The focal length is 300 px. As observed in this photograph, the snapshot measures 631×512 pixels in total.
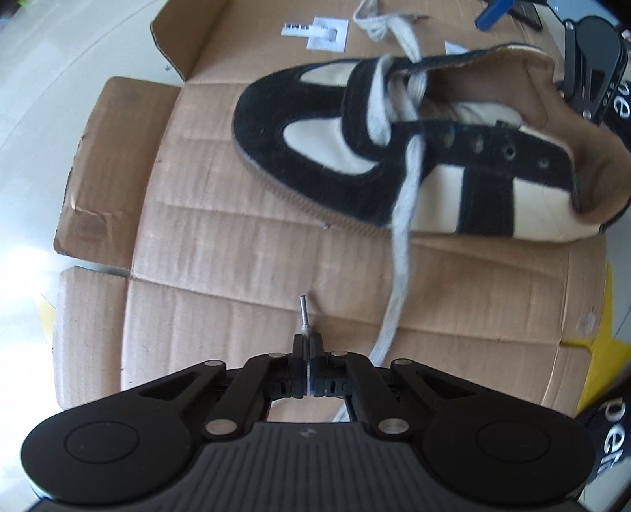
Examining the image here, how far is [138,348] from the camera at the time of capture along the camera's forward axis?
171 millimetres

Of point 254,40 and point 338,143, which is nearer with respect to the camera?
point 338,143

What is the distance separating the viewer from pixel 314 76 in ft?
0.42

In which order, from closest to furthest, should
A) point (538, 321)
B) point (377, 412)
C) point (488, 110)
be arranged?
point (377, 412) → point (488, 110) → point (538, 321)

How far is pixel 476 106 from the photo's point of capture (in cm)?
12.5

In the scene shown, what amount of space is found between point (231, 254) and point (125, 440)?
137mm

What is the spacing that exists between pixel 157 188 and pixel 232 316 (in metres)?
0.10

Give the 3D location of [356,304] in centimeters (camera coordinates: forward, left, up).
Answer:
(17.0, -2.9, -1.9)

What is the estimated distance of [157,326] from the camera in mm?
172

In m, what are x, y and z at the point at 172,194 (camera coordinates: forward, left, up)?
(0.176, 0.090, 0.051)

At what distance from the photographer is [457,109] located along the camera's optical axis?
0.13 metres

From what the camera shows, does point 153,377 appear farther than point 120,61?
No

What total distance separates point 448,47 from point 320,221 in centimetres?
20.0

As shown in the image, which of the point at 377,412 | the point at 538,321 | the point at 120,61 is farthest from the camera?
the point at 120,61

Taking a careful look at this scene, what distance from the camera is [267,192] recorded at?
17.4 cm

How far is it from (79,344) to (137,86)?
19.7 centimetres

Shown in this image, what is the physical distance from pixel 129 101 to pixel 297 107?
0.454 feet

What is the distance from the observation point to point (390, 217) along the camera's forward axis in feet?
0.43

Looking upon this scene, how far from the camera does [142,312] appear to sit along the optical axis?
0.17 metres

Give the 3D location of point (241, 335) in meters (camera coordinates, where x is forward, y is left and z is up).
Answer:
(0.171, 0.039, -0.039)

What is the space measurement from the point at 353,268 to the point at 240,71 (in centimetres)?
16.7

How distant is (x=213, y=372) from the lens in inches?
3.70

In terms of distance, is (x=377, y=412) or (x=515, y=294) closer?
(x=377, y=412)
